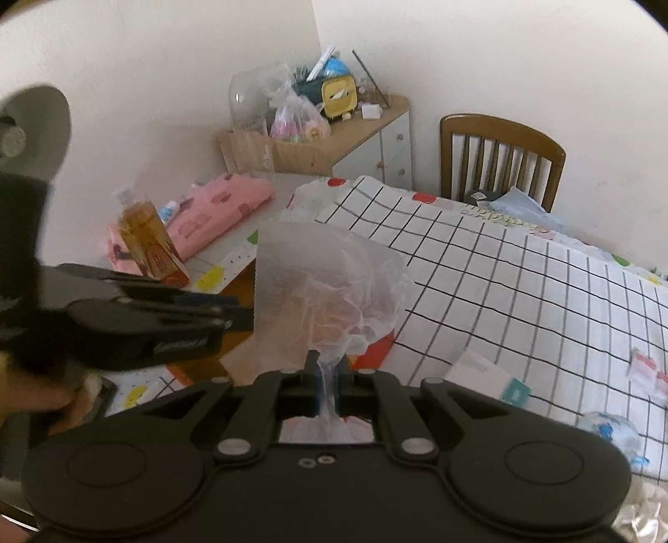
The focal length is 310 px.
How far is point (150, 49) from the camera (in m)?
0.480
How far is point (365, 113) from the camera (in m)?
0.855
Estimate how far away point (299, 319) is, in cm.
15.8
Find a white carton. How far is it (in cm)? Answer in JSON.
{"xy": [489, 376], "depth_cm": 26.1}
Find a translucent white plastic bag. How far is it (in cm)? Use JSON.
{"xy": [334, 284], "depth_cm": 15.9}
